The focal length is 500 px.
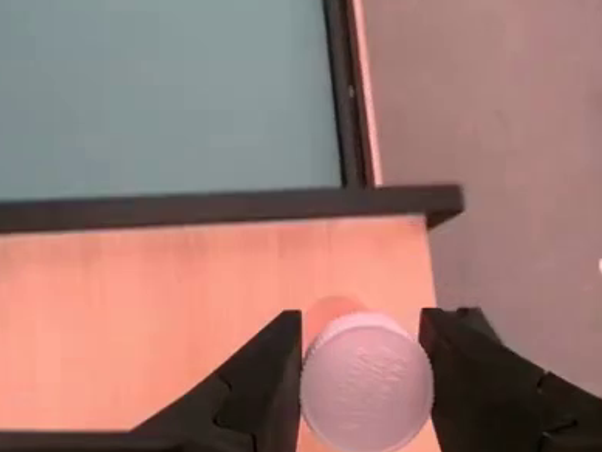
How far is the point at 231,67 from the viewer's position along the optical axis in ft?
1.26

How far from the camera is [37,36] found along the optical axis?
0.36 metres

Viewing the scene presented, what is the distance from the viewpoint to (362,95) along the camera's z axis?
37.9 cm

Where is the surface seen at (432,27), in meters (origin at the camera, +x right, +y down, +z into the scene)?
(0.380, -0.574, 1.450)

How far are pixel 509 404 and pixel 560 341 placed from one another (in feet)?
4.62

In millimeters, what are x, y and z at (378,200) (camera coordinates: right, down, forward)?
(29, -9, 189)

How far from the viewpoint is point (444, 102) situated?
140.3cm

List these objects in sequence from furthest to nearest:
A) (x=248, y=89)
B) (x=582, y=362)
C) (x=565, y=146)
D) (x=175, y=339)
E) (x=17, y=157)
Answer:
(x=565, y=146), (x=582, y=362), (x=248, y=89), (x=17, y=157), (x=175, y=339)

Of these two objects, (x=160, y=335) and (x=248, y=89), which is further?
(x=248, y=89)

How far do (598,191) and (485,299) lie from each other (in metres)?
0.49

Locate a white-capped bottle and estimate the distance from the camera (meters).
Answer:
[365,383], 0.092 meters

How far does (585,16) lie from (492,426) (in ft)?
6.05

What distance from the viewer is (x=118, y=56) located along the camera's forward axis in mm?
370

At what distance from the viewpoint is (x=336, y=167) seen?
378 millimetres

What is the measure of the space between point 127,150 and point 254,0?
0.16m

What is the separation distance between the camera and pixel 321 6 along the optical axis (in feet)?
1.34

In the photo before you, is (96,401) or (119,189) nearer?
(96,401)

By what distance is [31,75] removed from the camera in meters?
0.36
